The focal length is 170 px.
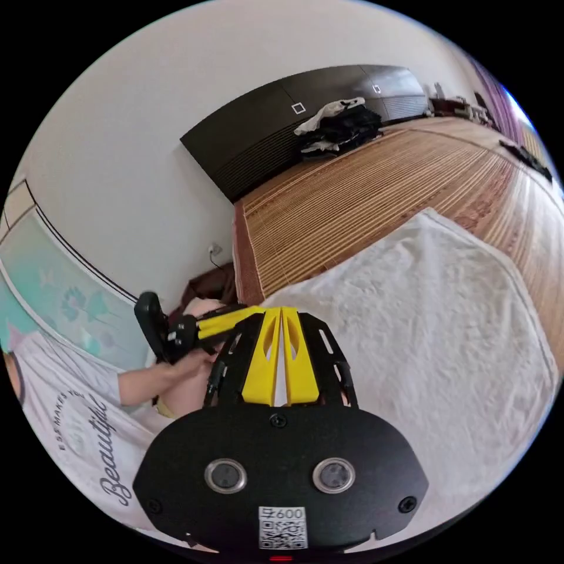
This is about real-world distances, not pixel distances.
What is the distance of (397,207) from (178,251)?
61.49 inches

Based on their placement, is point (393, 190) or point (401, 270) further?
point (393, 190)

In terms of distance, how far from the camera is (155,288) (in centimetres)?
145.0

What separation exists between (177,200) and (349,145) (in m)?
1.221

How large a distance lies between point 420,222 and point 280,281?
0.332 metres

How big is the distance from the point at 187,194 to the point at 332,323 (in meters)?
1.344

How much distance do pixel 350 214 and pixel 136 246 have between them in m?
1.656

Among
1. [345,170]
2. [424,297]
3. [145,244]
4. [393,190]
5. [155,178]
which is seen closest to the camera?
[424,297]

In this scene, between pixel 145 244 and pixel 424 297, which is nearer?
pixel 424 297

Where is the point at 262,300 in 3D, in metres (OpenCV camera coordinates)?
(-0.044, 0.024, 0.372)

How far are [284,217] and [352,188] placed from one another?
243mm

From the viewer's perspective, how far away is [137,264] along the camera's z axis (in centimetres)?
122.0

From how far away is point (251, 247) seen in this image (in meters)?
0.527

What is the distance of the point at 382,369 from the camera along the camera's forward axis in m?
0.185

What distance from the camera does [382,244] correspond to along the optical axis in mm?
277

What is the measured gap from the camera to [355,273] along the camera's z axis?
0.915 ft

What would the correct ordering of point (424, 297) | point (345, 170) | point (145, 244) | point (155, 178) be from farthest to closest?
1. point (145, 244)
2. point (155, 178)
3. point (345, 170)
4. point (424, 297)

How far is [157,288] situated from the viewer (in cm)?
147.2

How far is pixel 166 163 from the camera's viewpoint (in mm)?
798

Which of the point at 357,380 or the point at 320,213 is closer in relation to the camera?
the point at 357,380

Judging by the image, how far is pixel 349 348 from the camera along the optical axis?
0.223m

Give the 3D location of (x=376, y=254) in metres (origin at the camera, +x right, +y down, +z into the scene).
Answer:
(0.174, -0.066, 0.275)

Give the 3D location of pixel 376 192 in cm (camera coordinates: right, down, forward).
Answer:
(26.3, -27.0, 37.5)
